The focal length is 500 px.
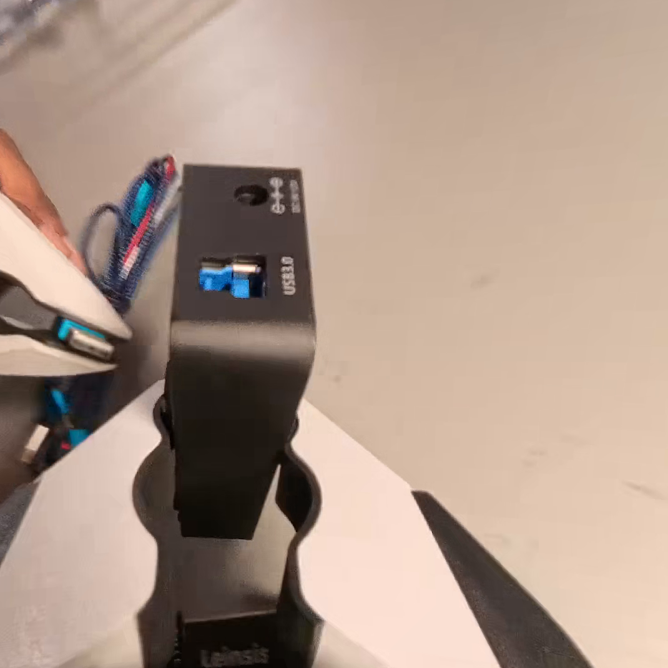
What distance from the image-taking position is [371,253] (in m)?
0.243

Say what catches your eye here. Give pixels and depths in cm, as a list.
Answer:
- tall black hub (243, 352): 8.2 cm
- bench (541, 287): 21.5 cm

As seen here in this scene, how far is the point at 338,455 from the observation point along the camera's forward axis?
0.104 metres

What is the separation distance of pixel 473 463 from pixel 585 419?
3.7cm

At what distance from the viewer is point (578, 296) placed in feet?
0.689

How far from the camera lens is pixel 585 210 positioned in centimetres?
22.9

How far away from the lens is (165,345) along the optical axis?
9.58 inches

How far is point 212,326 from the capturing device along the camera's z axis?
81 millimetres

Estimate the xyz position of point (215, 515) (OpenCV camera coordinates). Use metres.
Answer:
(-0.033, 0.052, 0.129)

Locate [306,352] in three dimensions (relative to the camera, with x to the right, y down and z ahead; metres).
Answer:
(-0.005, 0.004, 0.085)

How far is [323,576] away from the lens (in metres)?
0.073

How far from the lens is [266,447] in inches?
4.11
